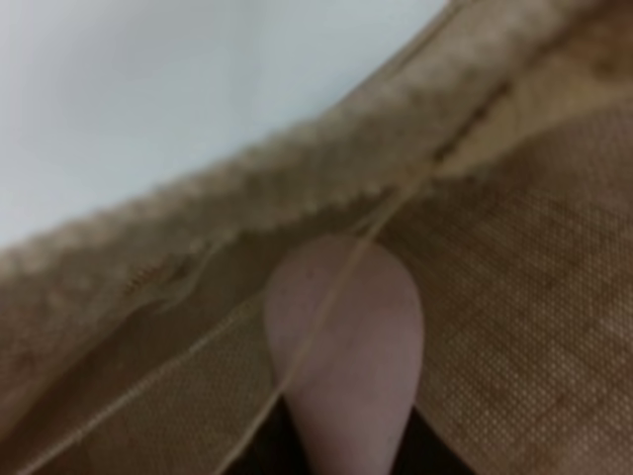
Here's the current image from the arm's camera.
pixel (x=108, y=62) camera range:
0.329 m
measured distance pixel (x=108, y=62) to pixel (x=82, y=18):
0.031 m
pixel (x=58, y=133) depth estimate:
0.326 m
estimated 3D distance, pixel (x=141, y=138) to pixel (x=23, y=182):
0.068 m
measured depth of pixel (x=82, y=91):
0.328 m
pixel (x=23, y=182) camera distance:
0.323 m
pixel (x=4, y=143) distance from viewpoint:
0.330 m
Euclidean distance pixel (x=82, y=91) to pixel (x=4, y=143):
0.051 m
